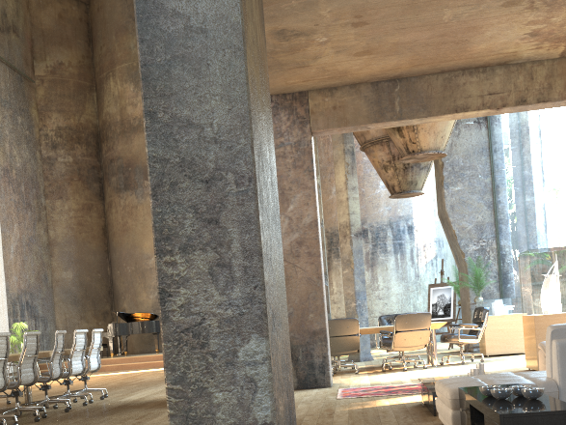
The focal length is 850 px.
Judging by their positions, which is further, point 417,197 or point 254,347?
point 417,197

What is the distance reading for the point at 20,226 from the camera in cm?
2339

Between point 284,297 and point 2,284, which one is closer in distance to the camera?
point 284,297

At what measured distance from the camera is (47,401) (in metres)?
10.2

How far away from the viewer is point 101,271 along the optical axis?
26483 millimetres

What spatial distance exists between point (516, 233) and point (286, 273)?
48.2 metres

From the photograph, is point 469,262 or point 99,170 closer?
point 469,262

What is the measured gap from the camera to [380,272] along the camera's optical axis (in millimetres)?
24379

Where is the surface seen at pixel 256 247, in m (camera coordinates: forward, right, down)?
(3.45, -0.11, 0.14)

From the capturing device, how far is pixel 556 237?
28.3 m

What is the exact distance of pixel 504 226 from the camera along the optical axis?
25.4 meters

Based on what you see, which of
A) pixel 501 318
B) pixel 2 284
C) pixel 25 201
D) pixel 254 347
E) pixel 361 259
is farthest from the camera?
pixel 25 201

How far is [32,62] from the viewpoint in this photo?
2610 centimetres

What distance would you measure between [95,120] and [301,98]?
1724 centimetres

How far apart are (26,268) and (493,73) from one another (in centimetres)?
1596

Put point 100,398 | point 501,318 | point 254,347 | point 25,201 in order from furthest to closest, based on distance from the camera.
1. point 25,201
2. point 501,318
3. point 100,398
4. point 254,347

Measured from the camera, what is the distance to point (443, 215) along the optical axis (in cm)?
1811

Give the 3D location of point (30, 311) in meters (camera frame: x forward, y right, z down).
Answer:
(23.26, -7.10, 2.73)

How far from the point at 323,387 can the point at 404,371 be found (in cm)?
247

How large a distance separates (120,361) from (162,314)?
19.7m

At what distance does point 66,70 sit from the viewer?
26.7 meters

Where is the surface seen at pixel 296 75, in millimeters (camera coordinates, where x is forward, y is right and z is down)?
(10705, 146, -1623)

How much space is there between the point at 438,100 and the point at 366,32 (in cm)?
217
